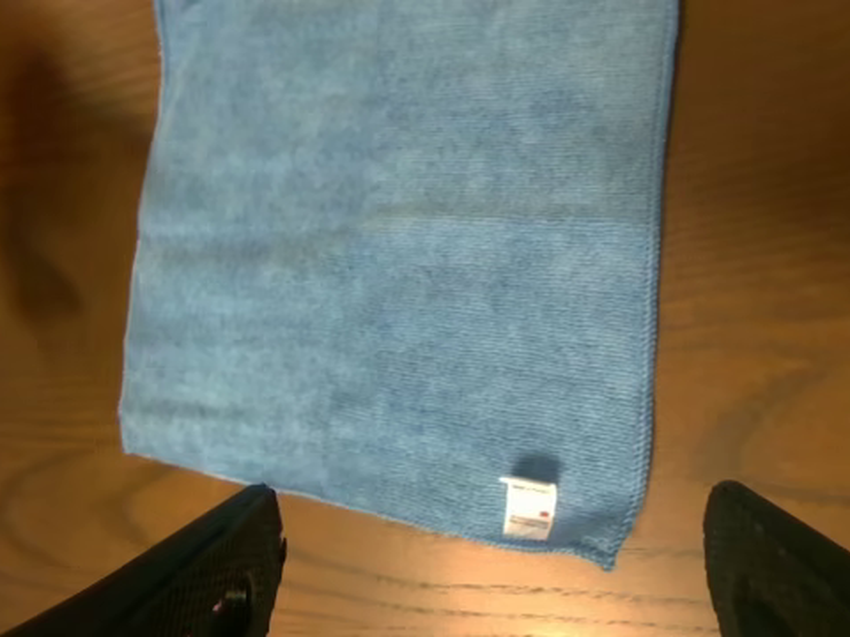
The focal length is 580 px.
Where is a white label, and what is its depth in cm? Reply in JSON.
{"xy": [532, 496], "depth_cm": 24.5}
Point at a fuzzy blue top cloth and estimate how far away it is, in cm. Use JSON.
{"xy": [390, 344], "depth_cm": 27.7}
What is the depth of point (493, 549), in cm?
25.2
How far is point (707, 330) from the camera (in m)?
0.226
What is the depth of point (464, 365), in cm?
26.2
